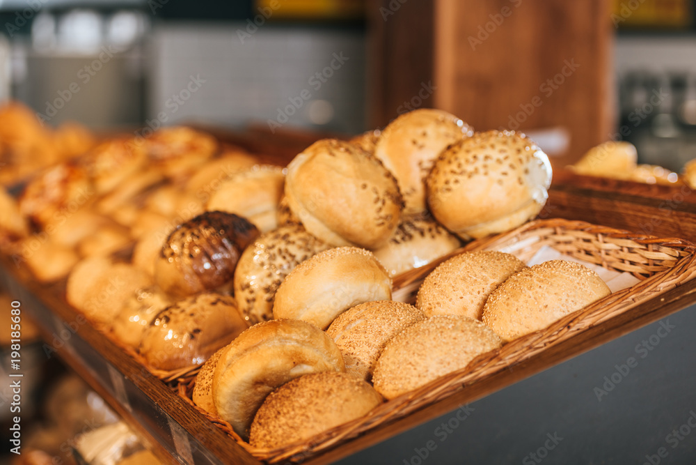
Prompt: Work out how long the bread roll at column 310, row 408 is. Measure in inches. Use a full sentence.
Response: The length of the bread roll at column 310, row 408 is about 3.3 inches.

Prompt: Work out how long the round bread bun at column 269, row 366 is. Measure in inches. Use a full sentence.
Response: The length of the round bread bun at column 269, row 366 is about 3.5 inches.

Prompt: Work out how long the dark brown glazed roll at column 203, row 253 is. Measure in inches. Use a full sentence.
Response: The length of the dark brown glazed roll at column 203, row 253 is about 4.0 inches.

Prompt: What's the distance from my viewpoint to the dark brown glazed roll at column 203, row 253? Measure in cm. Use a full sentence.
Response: From the viewpoint of this photo, the dark brown glazed roll at column 203, row 253 is 80.4 centimetres away.

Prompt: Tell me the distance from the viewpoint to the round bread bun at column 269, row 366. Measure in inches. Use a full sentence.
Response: Looking through the camera, the round bread bun at column 269, row 366 is about 23.6 inches away.

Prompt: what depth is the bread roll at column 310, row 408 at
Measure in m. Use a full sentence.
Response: The camera is separated from the bread roll at column 310, row 408 by 0.571 metres.

